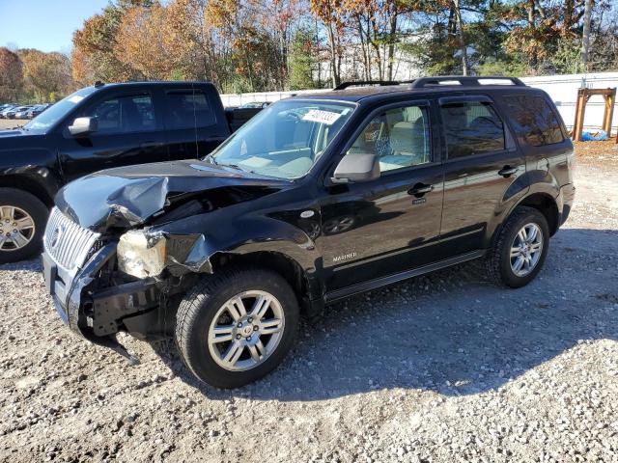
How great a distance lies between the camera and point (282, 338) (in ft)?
10.8

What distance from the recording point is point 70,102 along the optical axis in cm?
612

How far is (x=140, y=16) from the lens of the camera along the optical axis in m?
43.4

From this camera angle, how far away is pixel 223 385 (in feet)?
10.3

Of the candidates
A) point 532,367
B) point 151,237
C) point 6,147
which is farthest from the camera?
point 6,147

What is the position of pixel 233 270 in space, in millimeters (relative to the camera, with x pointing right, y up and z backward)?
(-476, -246, -3051)

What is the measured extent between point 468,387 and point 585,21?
22.9m

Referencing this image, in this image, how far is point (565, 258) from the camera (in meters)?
5.55

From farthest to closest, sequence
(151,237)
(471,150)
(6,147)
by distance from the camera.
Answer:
(6,147), (471,150), (151,237)

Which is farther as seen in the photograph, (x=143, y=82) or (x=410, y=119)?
(x=143, y=82)

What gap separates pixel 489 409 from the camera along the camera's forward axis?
2996 millimetres

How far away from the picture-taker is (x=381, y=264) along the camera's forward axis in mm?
3793

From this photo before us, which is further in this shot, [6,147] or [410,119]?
[6,147]

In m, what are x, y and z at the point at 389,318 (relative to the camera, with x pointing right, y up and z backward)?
(0.69, -0.74, -4.14)

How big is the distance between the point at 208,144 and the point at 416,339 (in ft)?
13.7

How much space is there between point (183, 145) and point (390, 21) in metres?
20.9

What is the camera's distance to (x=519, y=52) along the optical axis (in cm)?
2450

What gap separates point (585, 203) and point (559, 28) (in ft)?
61.3

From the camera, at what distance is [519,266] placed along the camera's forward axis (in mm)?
4695

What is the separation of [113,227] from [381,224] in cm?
188

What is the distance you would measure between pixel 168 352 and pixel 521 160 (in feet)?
11.5

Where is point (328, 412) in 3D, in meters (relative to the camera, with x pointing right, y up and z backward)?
(0.12, -1.11, -2.98)

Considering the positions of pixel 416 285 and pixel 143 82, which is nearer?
pixel 416 285
